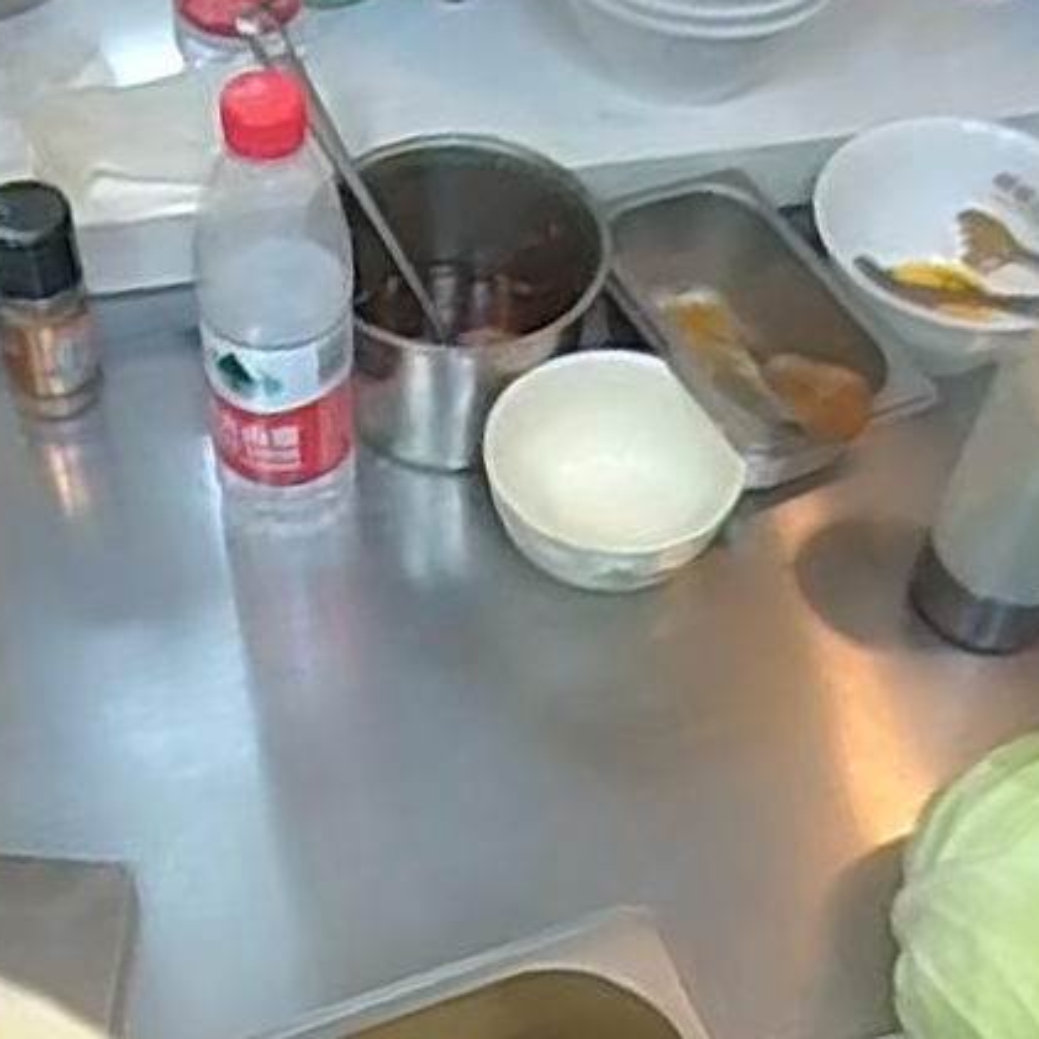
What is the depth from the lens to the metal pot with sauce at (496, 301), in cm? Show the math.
Opposite edges: (463, 136), (463, 475)
Physical size parallel to the image plane ≈ 16.2 cm
Size in pixels = 475 - 136 = 339 px
Focal length ≈ 1760 px
Distance from the camera = focal length × physical size / size in pixels = 1760 × 16.2 / 339 = 84.1 cm
